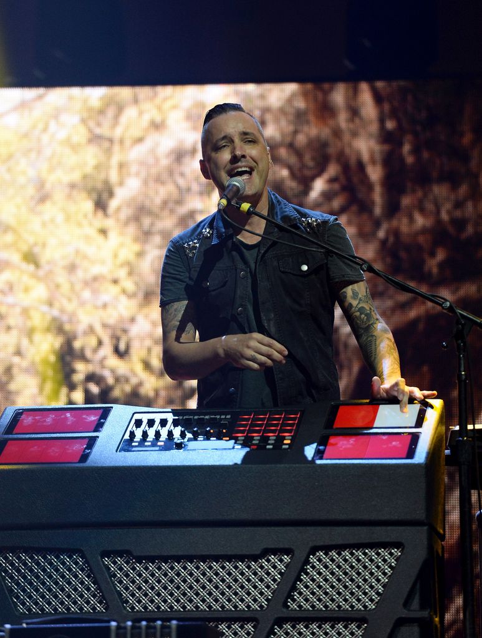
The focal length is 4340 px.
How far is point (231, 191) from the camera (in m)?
8.47
